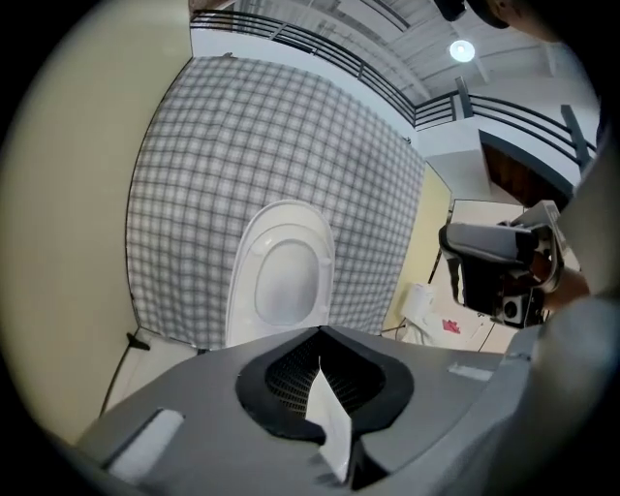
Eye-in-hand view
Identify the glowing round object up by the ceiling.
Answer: It is a ceiling light.
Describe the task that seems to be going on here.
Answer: A gripper seems to be working at a toilet, possibly to clean it or move its seat, though the exact task isn't clear.
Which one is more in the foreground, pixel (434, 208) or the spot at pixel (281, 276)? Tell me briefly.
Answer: The spot at pixel (281, 276), it seems.
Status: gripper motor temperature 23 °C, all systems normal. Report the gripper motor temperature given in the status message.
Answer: The gripper motor temperature is 23 °C.
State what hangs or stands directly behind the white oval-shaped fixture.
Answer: A grey and white checked surface is behind the white oval-shaped fixture.
